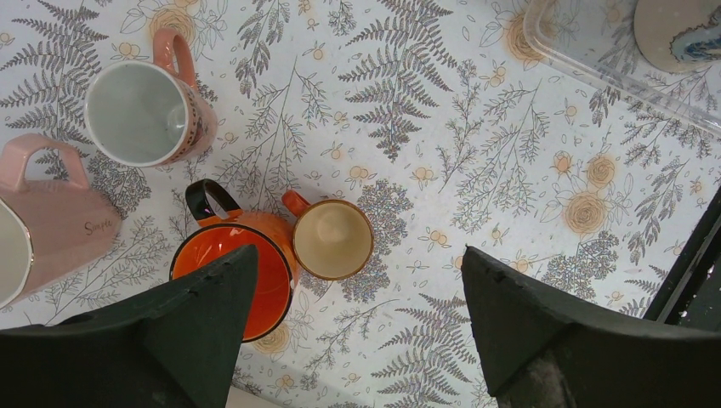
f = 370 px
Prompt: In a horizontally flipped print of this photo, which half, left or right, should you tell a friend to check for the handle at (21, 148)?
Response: right

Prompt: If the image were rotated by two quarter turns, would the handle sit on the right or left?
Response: right

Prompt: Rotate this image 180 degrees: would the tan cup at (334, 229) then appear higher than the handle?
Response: yes

